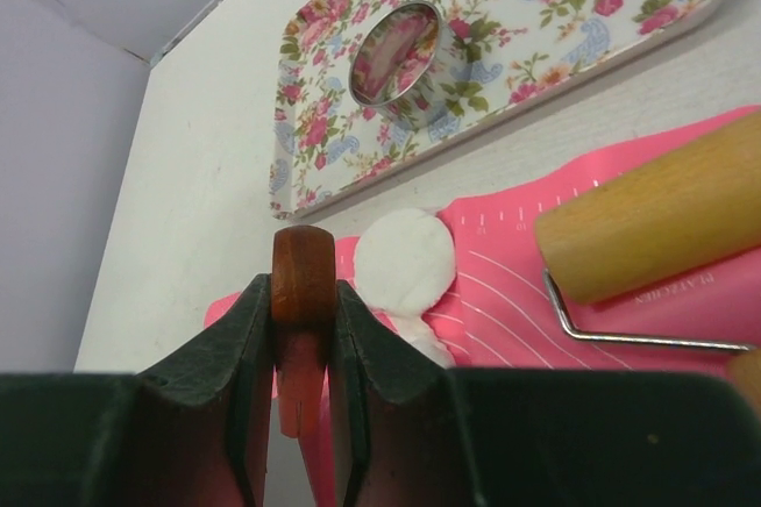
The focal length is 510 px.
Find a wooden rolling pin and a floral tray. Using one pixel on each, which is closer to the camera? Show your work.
Wooden rolling pin: at (716, 199), depth ≈ 15.6 cm
Floral tray: at (557, 12), depth ≈ 26.4 cm
Comparison: 15.6 < 26.4
Closer to the camera: wooden rolling pin
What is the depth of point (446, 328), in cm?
25.0
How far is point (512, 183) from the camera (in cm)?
25.4
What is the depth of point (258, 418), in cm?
9.7
